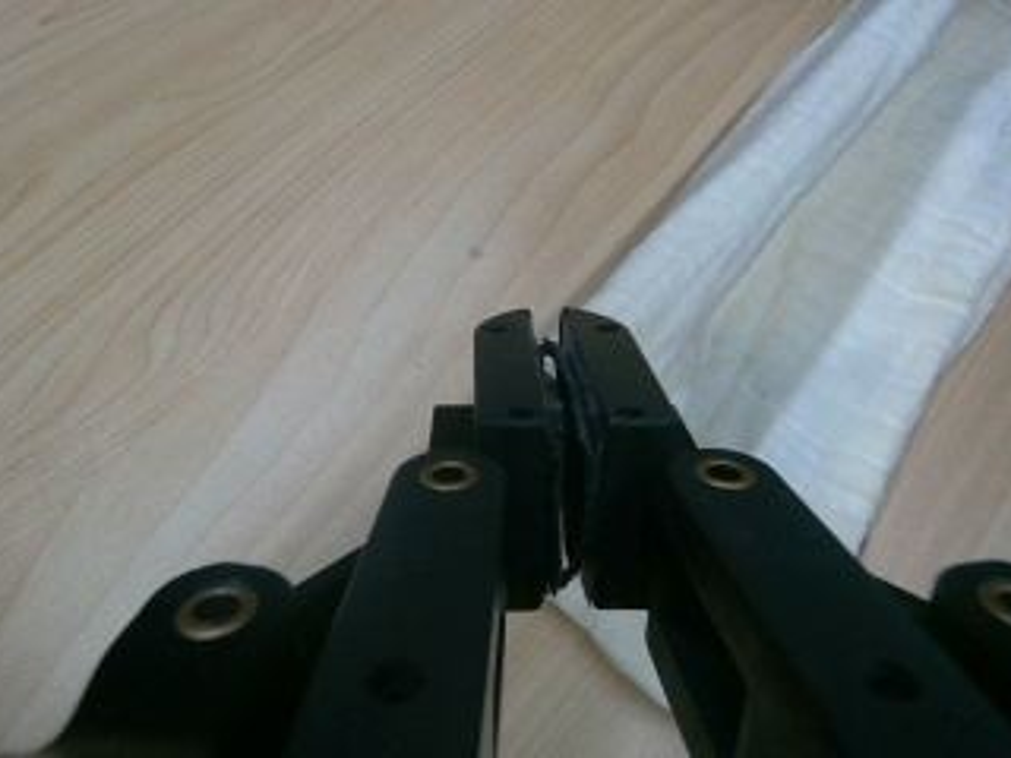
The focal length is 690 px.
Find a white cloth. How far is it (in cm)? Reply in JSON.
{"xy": [804, 292], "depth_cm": 20.1}
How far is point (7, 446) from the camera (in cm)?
17.2
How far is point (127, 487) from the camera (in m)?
0.168
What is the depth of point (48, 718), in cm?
14.5
